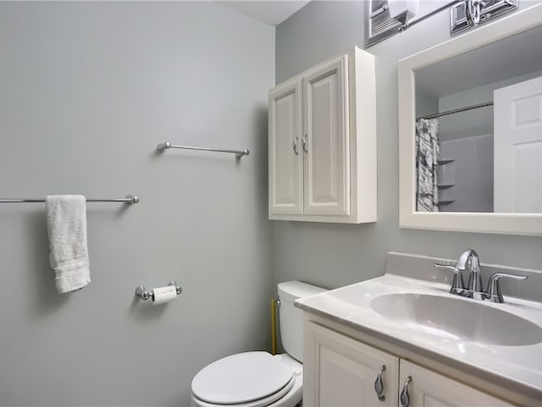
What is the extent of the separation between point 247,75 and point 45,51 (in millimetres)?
1027

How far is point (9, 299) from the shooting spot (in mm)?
1186

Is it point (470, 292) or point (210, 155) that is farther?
point (210, 155)

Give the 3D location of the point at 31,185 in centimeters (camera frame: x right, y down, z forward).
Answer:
(-102, -8, 123)

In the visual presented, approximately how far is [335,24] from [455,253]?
1.25m

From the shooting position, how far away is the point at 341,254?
61.1 inches

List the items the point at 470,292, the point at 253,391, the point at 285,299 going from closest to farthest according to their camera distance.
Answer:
1. the point at 470,292
2. the point at 253,391
3. the point at 285,299

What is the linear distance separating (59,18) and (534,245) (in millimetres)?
2010

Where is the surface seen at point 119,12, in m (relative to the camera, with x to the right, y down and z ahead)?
(-0.73, -0.92, 1.42)

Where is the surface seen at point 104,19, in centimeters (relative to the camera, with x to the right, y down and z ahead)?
(-79, -87, 138)

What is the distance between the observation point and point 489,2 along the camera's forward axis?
1.06 metres

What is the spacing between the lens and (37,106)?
124 centimetres

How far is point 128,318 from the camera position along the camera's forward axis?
1.45 metres

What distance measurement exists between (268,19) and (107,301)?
186 cm

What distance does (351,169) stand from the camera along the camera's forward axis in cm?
134

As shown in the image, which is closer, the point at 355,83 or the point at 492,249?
the point at 492,249

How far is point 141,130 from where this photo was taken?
1485mm

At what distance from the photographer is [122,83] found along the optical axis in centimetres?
143

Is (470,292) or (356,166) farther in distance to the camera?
(356,166)

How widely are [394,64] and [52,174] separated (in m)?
1.56

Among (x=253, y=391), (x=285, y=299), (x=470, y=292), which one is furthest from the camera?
(x=285, y=299)

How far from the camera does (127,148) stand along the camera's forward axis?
145 centimetres

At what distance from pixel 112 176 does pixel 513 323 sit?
5.29 ft
